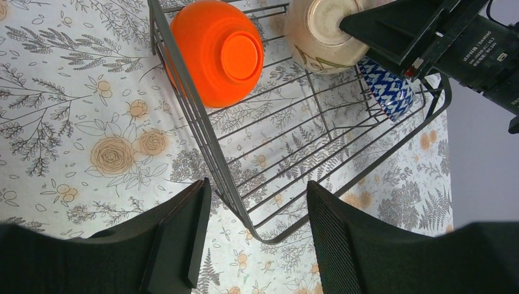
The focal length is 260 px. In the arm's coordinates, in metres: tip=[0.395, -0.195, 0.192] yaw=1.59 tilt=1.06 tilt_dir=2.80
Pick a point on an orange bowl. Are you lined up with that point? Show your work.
Orange bowl: pixel (215, 33)
Going straight down, the gripper lands at: (174, 176)
Offset right in the image ~ 0.010 m
Offset up in the image ~ 0.133 m
Image right, in the arm's axes = (cos(yaw), sin(yaw)) = (cos(1.59), sin(1.59)) = (-0.019, 1.000)
Image up, in the arm's axes = (-sin(yaw), cos(yaw)) = (-1.000, -0.019)
Move = offset right * image right + offset up * image up = 0.010 * (-0.019, 1.000) + 0.133 * (-1.000, -0.019) = (-0.133, 0.007) m
New position = tip + move = (0.395, -0.195) + (-0.133, 0.007) = (0.262, -0.188) m
Length of the move = sqrt((-0.133)**2 + 0.007**2) = 0.133 m
Lined up (within 0.02 m)? 0.133 >= 0.02, so no
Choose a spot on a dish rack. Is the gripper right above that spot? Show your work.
Dish rack: pixel (328, 135)
Going straight down, the gripper lands at: (174, 176)
Offset right in the image ~ 0.244 m
Offset up in the image ~ 0.065 m
Image right, in the arm's axes = (cos(yaw), sin(yaw)) = (cos(1.59), sin(1.59)) = (-0.019, 1.000)
Image up, in the arm's axes = (-sin(yaw), cos(yaw)) = (-1.000, -0.019)
Move = offset right * image right + offset up * image up = 0.244 * (-0.019, 1.000) + 0.065 * (-1.000, -0.019) = (-0.070, 0.243) m
New position = tip + move = (0.395, -0.195) + (-0.070, 0.243) = (0.325, 0.048) m
Length of the move = sqrt((-0.070)**2 + 0.243**2) = 0.253 m
Lined up (within 0.02 m)? 0.253 >= 0.02, so no
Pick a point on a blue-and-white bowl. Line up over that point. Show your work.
Blue-and-white bowl: pixel (392, 89)
Going straight down, the gripper lands at: (174, 176)
Offset right in the image ~ 0.263 m
Offset up in the image ~ 0.119 m
Image right, in the arm's axes = (cos(yaw), sin(yaw)) = (cos(1.59), sin(1.59)) = (-0.019, 1.000)
Image up, in the arm's axes = (-sin(yaw), cos(yaw)) = (-1.000, -0.019)
Move = offset right * image right + offset up * image up = 0.263 * (-0.019, 1.000) + 0.119 * (-1.000, -0.019) = (-0.124, 0.261) m
New position = tip + move = (0.395, -0.195) + (-0.124, 0.261) = (0.271, 0.066) m
Length of the move = sqrt((-0.124)**2 + 0.261**2) = 0.289 m
Lined up before the move (within 0.02 m)? 0.289 >= 0.02, so no
